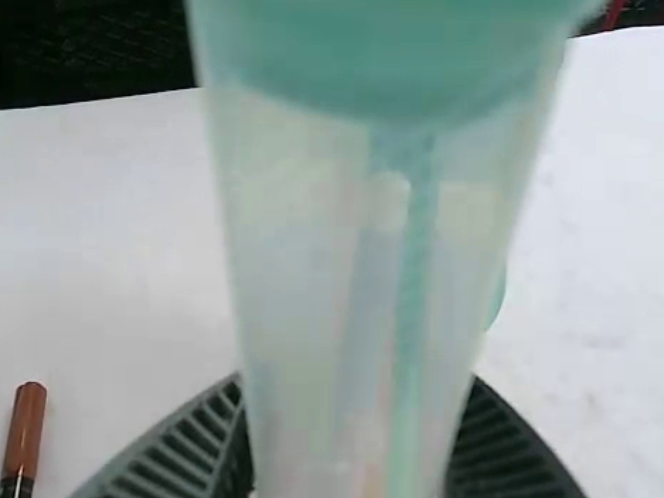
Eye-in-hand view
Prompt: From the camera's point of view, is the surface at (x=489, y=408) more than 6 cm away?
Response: yes

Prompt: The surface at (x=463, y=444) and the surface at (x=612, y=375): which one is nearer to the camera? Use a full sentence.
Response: The nearer to the camera, of the surface at (x=463, y=444) and the surface at (x=612, y=375), is the surface at (x=463, y=444).

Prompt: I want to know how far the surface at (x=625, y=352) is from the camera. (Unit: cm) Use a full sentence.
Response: From where the picture was taken, the surface at (x=625, y=352) is about 27 cm away.

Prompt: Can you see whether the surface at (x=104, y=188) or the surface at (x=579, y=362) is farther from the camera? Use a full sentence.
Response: Depth comparison of the surface at (x=104, y=188) and the surface at (x=579, y=362): the farther is the surface at (x=104, y=188).

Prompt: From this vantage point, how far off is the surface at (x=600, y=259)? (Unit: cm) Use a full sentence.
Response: From where the picture was taken, the surface at (x=600, y=259) is about 31 cm away.

